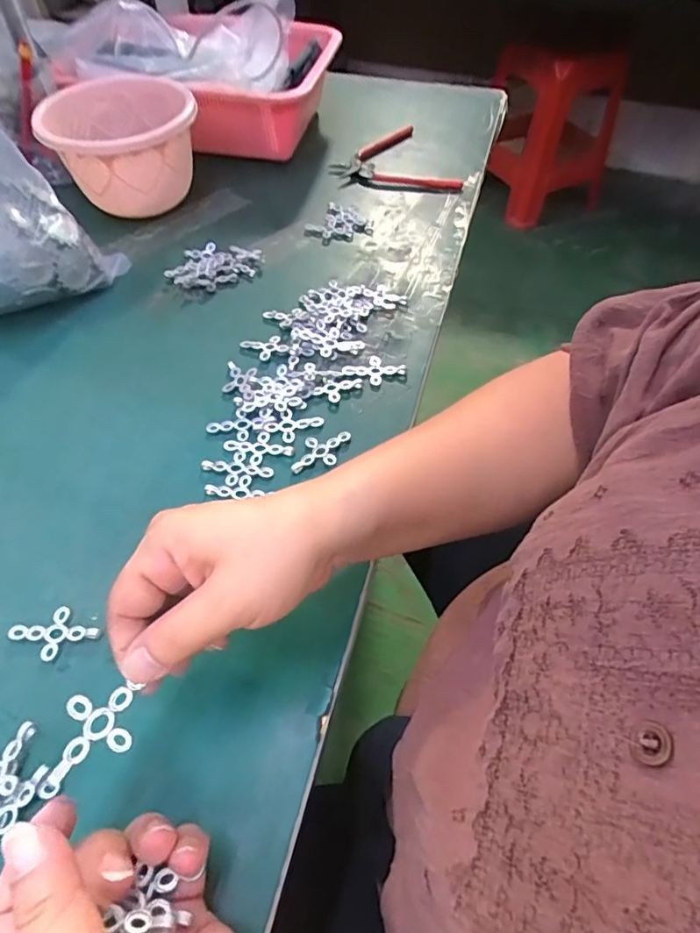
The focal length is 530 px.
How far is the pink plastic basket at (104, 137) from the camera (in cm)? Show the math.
Opposite edges: (31, 117), (196, 117)
Real size parallel to the image plane ≈ 16.5 cm
Size in pixels = 196 - 31 = 165 px
Depth = focal length * real size / size in pixels = 530 * 16.5 / 165 = 53.0 cm
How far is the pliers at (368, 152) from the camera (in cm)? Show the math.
Opposite edges: (328, 169), (463, 182)
Real size parallel to the image plane ≈ 15.4 cm
Size in pixels = sqrt((463 - 328)^2 + (182 - 169)^2) = 136 px
Depth = focal length * real size / size in pixels = 530 * 15.4 / 136 = 60.0 cm
